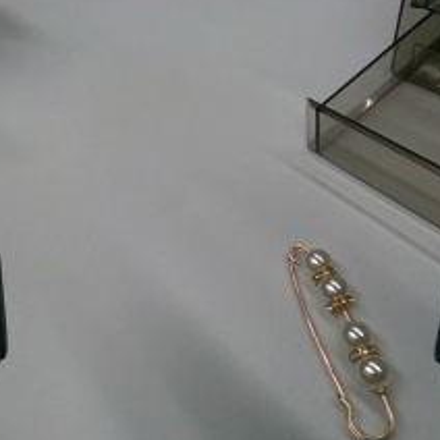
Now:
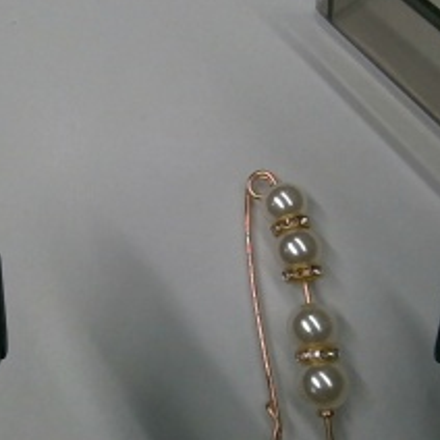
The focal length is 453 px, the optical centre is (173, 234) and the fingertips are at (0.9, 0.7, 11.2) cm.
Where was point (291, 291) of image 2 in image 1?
[336, 320]
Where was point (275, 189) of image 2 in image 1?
[309, 254]
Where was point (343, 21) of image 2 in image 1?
[327, 153]
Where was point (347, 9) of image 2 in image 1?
[328, 145]
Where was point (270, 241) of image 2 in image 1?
[313, 290]
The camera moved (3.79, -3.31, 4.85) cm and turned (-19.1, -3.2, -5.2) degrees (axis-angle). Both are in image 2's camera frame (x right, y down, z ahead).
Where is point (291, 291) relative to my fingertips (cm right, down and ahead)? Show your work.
Same point in image 1: (336, 320)
Lens distortion: small
With the camera's turn undone = (336, 320) rotated by (19.1, 3.2, 5.2) degrees = (361, 184)
Shift in y = 184 - 291 = -107 px
Pixels from centre = 184 - 234 = -50 px
Depth = (focal length × move down - pixels from centre × move ahead) / shift = (453 × (-3.31) - (-50) × 4.85) / (-107) = (-1499.43 - (-242.5)) / (-107) = -1256.93 / (-107) = 11.7 cm
Right of the camera = (x - centre x) × depth / focal length = (291 - 173) × 11.7 / 453 = 3.0 cm
Down from the camera = (y - centre y) × depth / focal length = (291 - 234) × 11.7 / 453 = 1.5 cm
Offset = (right, down, depth) - fingertips = (3.0, 1.5, 11.7) - (0.9, 0.7, 11.2) = (2.1, 0.8, 0.5) cm
Between the fingers? maybe
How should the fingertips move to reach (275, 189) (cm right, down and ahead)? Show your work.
Same point in image 1: (309, 254)
Lens distortion: small
With the camera's turn undone = (309, 254) rotated by (19.1, 3.2, 5.2) degrees = (348, 113)
Shift in y = 113 - 189 = -76 px
Pixels from centre = 113 - 234 = -121 px
Depth = (focal length × move down - pixels from centre × move ahead) / shift = (453 × (-3.31) - (-121) × 4.85) / (-76) = (-1499.43 - (-586.85)) / (-76) = -912.58 / (-76) = 12.0 cm
Right of the camera = (x - centre x) × depth / focal length = (275 - 173) × 12.0 / 453 = 2.7 cm
Down from the camera = (y - centre y) × depth / focal length = (189 - 234) × 12.0 / 453 = -1.2 cm
Offset = (right, down, depth) - fingertips = (2.7, -1.2, 12.0) - (0.9, 0.7, 11.2) = (1.8, -1.9, 0.8) cm
Between the fingers? maybe
